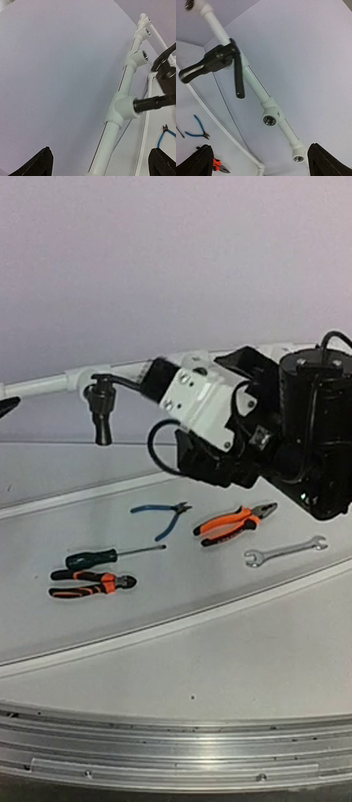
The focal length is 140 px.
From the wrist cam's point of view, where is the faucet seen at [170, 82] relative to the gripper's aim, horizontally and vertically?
0.083 m to the right / 0.029 m up

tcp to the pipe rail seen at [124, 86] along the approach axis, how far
0.178 m

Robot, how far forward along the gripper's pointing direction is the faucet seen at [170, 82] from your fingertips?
0.076 m

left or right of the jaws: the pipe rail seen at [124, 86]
right

